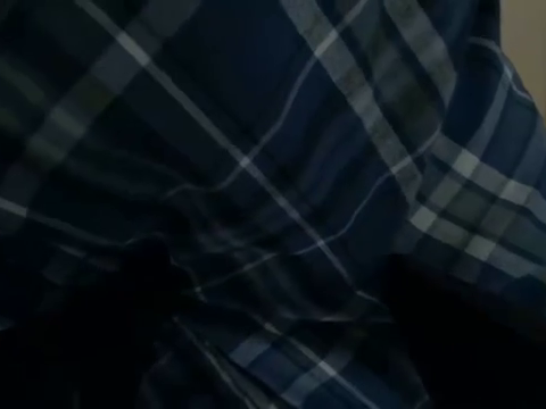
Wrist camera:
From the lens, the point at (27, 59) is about 3.0 inches away.
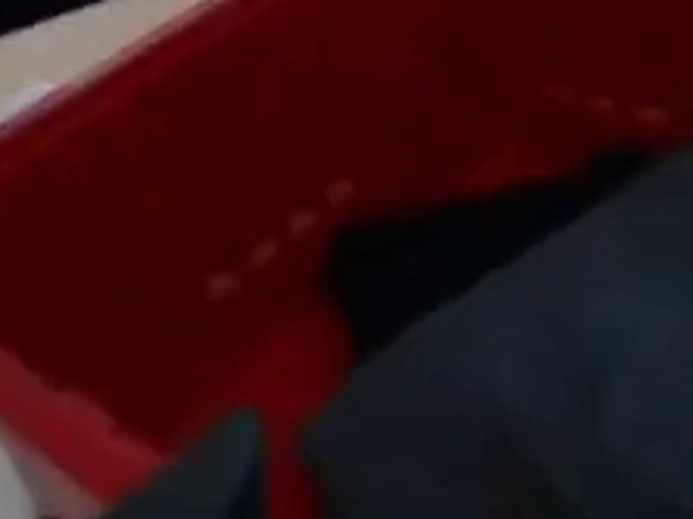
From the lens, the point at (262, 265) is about 22.2 inches away.
